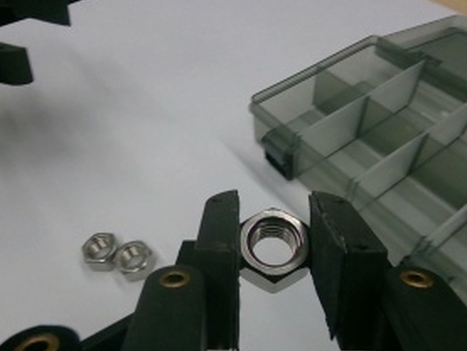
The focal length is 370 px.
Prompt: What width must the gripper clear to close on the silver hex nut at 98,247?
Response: 18mm

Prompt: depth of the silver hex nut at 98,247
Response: 227mm

